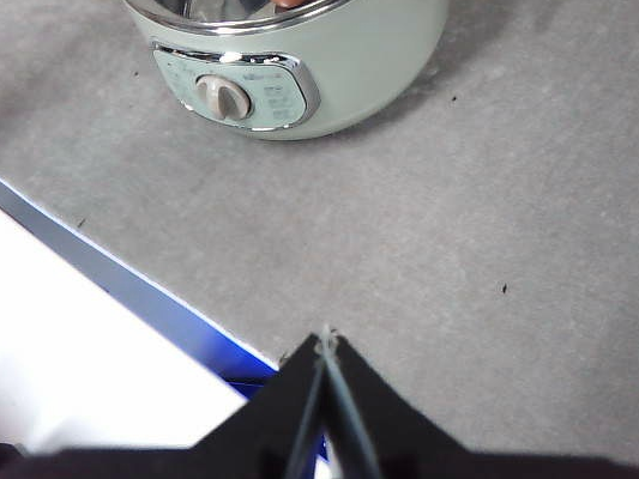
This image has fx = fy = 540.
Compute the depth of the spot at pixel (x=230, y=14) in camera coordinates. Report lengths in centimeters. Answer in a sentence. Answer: In camera coordinates, the spot at pixel (x=230, y=14) has a depth of 46.6 centimeters.
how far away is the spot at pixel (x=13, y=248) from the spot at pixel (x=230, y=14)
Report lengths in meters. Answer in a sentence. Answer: Going straight from the spot at pixel (x=230, y=14) to the spot at pixel (x=13, y=248) covers 0.270 meters.
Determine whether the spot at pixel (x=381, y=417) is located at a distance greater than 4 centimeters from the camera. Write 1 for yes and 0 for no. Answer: 1
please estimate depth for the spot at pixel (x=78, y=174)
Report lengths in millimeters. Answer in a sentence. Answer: The spot at pixel (x=78, y=174) has a depth from the camera of 483 millimeters.
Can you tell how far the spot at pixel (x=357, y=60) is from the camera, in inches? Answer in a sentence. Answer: The spot at pixel (x=357, y=60) has a depth from the camera of 14.3 inches.
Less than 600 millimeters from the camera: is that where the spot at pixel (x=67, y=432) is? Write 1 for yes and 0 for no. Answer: 1
